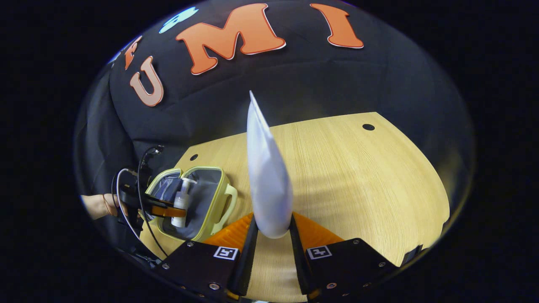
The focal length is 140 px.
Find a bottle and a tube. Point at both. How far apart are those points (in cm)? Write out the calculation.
Bottle: at (180, 201), depth ≈ 32.7 cm
Tube: at (267, 177), depth ≈ 10.2 cm
Gap in the image plane ≈ 30.7 cm
Depth gap = 32.7 - 10.2 = 22.5 cm
Straight-line distance = √(gap in the image plane² + depth gap²) = √(30.7² + 22.5²) = 38.1 cm
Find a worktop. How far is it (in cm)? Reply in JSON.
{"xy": [358, 185], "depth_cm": 29.8}
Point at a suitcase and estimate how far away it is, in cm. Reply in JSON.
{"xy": [211, 211], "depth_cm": 28.2}
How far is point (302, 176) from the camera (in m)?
0.383
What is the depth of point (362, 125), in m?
0.467
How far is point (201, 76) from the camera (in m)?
0.387
